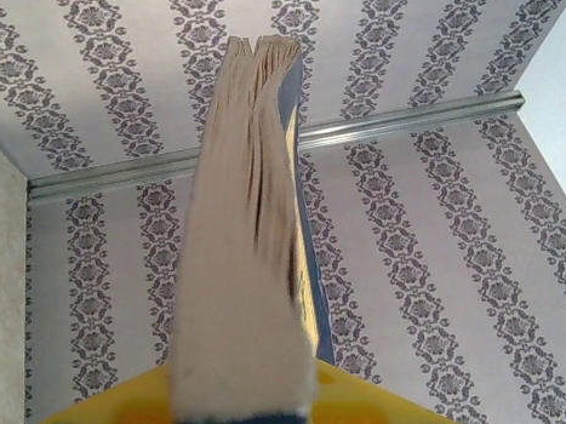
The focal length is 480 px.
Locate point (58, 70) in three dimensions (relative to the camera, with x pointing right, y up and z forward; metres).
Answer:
(-0.316, 0.199, 0.645)

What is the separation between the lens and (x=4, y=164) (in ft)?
2.314

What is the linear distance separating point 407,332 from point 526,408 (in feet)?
0.646

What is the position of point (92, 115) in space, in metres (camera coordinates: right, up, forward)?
(-0.307, 0.155, 0.744)

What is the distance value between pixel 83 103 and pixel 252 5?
30.1cm

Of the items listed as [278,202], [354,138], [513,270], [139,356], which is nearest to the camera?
[278,202]

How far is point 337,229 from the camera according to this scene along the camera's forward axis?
2.809ft

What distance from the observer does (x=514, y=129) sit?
3.144 feet

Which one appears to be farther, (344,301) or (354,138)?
(354,138)

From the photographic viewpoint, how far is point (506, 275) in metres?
0.830

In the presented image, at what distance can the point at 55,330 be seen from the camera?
76.0 centimetres

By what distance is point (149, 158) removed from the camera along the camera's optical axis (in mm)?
877

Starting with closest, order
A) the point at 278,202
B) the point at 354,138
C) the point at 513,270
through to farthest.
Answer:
the point at 278,202 < the point at 513,270 < the point at 354,138

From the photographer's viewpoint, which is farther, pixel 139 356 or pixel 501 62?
pixel 501 62

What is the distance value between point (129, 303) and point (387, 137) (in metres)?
0.570

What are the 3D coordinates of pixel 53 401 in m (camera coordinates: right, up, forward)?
(-0.354, -0.294, 0.712)

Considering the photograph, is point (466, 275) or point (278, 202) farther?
point (466, 275)

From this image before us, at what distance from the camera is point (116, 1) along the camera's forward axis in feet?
1.886

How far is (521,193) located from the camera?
35.44 inches

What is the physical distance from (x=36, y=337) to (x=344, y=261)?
1.733 feet

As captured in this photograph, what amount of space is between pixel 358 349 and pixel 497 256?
29.6cm

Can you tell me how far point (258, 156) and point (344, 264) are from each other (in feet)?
2.533

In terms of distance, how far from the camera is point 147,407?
0.230ft
